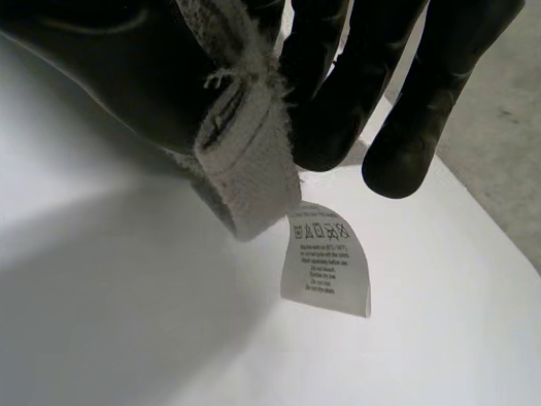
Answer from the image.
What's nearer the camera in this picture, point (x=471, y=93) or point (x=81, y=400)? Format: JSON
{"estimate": "point (x=81, y=400)"}
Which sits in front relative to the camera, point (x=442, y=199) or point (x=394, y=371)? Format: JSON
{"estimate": "point (x=394, y=371)"}
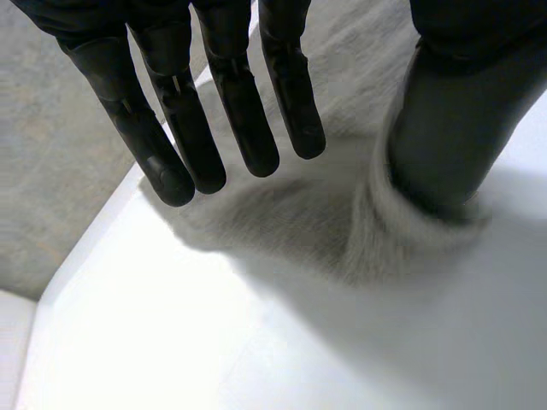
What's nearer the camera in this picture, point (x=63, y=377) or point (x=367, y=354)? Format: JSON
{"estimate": "point (x=367, y=354)"}
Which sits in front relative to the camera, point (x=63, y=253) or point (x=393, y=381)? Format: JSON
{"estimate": "point (x=393, y=381)"}
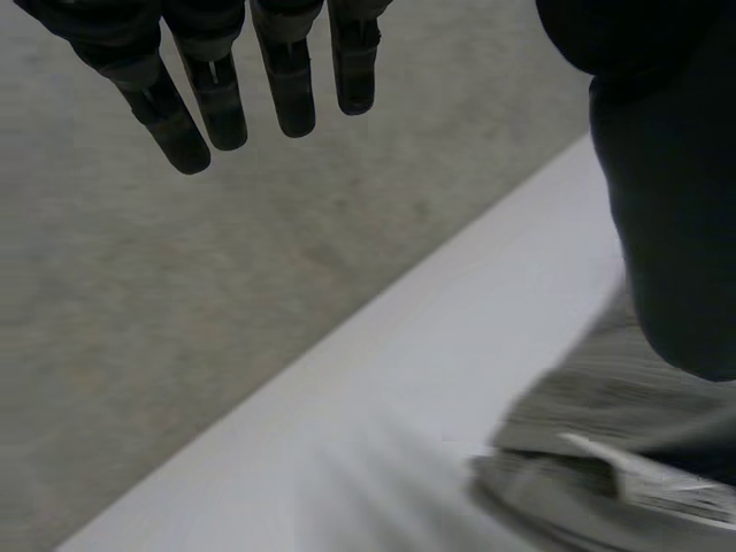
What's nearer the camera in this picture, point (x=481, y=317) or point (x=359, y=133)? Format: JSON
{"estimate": "point (x=481, y=317)"}
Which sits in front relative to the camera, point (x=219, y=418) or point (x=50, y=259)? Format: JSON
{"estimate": "point (x=50, y=259)"}
